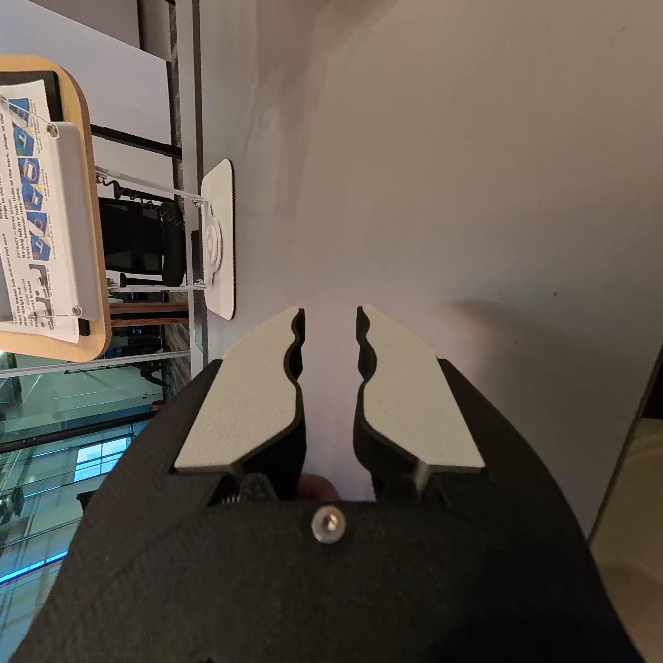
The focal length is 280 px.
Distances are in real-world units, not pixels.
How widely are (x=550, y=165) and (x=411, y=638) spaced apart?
0.147 meters

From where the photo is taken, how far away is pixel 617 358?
0.097m

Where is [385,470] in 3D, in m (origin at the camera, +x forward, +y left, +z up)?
(0.070, -0.014, -0.035)

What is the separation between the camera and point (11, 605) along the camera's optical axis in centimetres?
389.7

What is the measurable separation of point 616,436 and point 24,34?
5.391 metres

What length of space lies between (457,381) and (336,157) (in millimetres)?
192

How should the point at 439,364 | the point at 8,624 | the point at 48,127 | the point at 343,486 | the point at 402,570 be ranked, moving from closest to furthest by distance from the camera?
the point at 402,570 → the point at 439,364 → the point at 343,486 → the point at 48,127 → the point at 8,624

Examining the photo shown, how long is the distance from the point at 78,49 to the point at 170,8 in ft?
4.284

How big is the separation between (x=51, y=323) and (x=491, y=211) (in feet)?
1.625

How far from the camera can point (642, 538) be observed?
9.6 cm

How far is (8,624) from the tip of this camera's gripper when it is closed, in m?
6.908

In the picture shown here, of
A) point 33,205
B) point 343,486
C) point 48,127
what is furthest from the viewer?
point 33,205

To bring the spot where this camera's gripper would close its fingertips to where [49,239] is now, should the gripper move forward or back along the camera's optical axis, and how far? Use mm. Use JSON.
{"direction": "forward", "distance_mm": 188}

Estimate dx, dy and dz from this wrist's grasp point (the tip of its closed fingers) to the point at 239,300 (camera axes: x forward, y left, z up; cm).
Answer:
(25.6, 13.2, 3.4)

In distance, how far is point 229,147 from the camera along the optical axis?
1.241 feet

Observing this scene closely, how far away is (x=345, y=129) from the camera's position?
197 mm

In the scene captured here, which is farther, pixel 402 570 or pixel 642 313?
pixel 642 313

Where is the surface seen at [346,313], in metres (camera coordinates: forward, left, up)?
(0.213, -0.012, 0.014)

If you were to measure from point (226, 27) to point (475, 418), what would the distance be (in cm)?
52.4

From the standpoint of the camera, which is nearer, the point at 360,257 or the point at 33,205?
the point at 360,257

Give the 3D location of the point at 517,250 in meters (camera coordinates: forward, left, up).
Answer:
(0.119, -0.079, 0.035)

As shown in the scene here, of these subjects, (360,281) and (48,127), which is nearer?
(360,281)

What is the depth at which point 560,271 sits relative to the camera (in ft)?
0.354

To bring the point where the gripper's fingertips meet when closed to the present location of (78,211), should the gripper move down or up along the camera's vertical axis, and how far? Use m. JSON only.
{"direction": "up", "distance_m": 0.125}

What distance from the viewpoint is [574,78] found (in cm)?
10.0

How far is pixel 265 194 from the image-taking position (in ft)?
1.000

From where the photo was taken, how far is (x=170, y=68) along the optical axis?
12.165 ft
